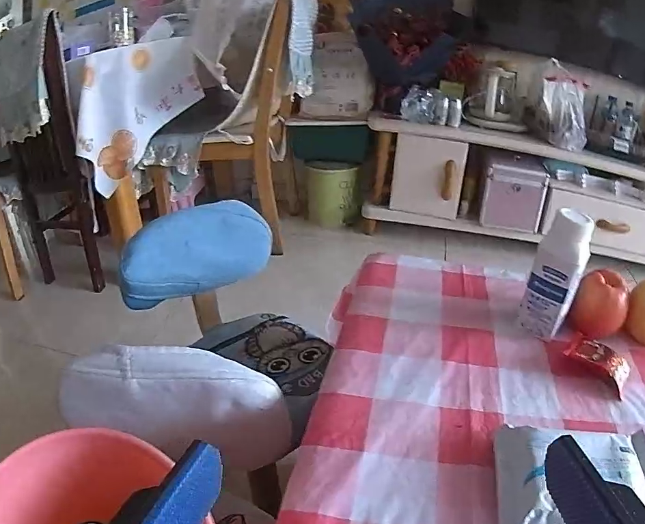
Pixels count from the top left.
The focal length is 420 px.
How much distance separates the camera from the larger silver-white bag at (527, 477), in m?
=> Roughly 0.23 metres
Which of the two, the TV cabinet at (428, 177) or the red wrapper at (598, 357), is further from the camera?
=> The TV cabinet
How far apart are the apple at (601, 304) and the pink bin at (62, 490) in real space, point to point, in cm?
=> Roughly 52 centimetres
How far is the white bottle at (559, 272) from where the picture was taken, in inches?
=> Roughly 14 inches
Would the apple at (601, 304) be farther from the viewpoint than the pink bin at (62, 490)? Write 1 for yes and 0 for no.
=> 1
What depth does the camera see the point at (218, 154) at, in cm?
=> Roughly 131 centimetres
